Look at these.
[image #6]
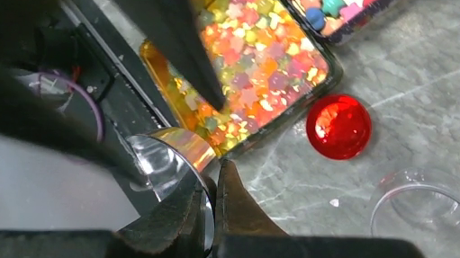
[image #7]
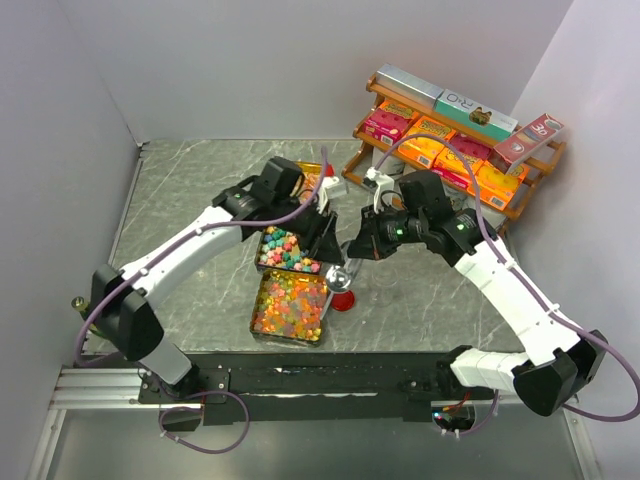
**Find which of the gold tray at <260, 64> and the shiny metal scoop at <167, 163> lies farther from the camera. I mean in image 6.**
gold tray

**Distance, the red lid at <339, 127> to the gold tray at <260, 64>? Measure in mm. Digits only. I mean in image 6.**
109

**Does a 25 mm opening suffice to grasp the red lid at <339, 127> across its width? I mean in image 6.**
No

